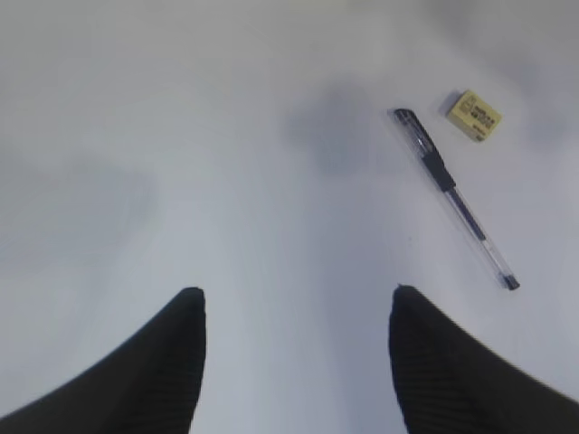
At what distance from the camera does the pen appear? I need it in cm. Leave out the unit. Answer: 31.9
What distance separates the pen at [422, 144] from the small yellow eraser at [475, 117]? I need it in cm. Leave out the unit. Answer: 4.1
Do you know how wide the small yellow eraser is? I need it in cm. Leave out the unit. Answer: 3.1
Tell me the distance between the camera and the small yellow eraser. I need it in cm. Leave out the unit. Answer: 31.9
